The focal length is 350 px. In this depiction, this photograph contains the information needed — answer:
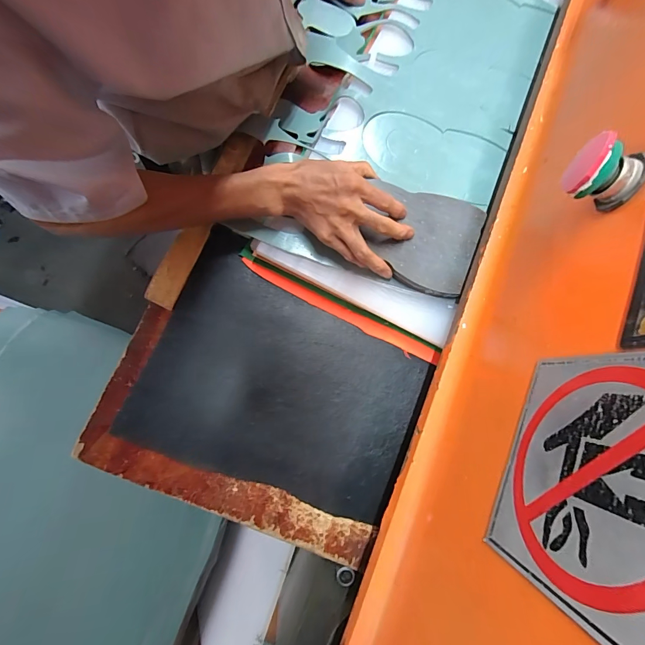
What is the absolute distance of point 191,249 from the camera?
0.46 metres

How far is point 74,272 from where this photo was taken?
1.42 metres

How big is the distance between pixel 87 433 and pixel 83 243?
1.33 metres

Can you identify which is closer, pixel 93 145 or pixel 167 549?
pixel 93 145

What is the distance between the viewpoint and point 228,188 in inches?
15.12

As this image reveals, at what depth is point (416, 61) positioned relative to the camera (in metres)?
0.50

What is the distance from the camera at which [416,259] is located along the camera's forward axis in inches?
16.72

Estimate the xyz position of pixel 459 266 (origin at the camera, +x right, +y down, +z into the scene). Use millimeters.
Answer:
(169, -70, 431)

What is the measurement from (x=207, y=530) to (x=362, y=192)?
865 millimetres

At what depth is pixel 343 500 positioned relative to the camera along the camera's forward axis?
0.44 m

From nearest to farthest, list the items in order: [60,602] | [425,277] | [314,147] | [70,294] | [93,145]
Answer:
[93,145] → [425,277] → [314,147] → [60,602] → [70,294]

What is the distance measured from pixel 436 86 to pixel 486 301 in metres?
0.35

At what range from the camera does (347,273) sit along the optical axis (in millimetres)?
441

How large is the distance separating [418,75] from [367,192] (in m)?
0.26

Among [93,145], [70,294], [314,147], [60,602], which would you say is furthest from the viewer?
[70,294]

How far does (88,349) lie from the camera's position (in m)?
0.99

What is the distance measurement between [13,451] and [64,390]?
166mm

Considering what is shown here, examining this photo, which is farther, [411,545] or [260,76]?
[260,76]

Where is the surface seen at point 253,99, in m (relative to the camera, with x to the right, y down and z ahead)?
(-0.092, -0.297, 0.466)

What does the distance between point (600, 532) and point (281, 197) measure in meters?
0.38

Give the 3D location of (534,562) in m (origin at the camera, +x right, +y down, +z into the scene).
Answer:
(0.111, 0.126, 0.184)

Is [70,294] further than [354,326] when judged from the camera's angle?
Yes

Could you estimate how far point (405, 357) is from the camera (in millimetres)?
476
